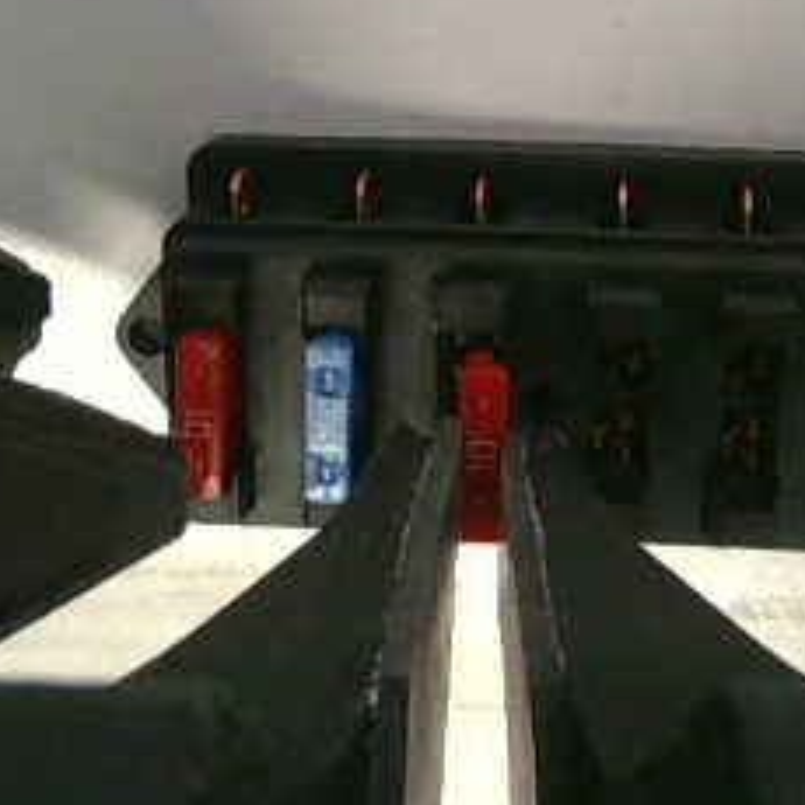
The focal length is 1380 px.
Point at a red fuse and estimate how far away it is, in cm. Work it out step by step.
Pixel: (481, 393)
Edge pixels: (482, 348), (482, 540)
Size in the image = 540 − 348 = 192 px
True size ≈ 2.1 cm
Depth = focal length × true size ÷ size in the image = 1380 × 2.1 ÷ 192 = 15.1 cm
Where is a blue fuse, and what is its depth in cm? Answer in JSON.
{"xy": [334, 393], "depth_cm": 15.5}
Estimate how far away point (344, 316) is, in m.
0.155
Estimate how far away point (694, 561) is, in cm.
19.5
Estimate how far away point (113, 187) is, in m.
0.186
